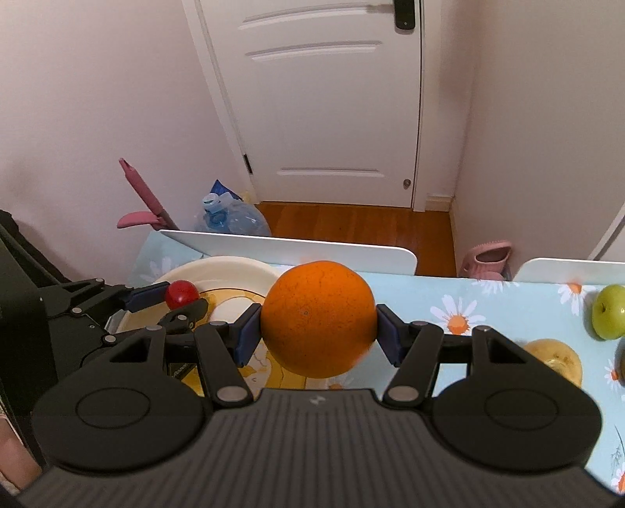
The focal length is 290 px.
Q1. How wide is the large orange where the fingers would close on it? Tell me briefly.
A1. For the large orange, the width is 5.0 centimeters.

Q2. Camera distance of the light blue daisy cloth at pixel (524, 311)? Use a full sentence.
A2. In camera coordinates, the light blue daisy cloth at pixel (524, 311) has a depth of 21.7 centimeters.

Q3. Which of the kiwi and the large orange is the camera farther from? Use a full sentence.
A3. Of the kiwi and the large orange, the camera is farther from the kiwi.

Q4. I'd like to know the distance between the light blue daisy cloth at pixel (524, 311) and the large orange at pixel (317, 314). Use a full sentence.
A4. distance from the light blue daisy cloth at pixel (524, 311) to the large orange at pixel (317, 314) is roughly 22.2 centimeters

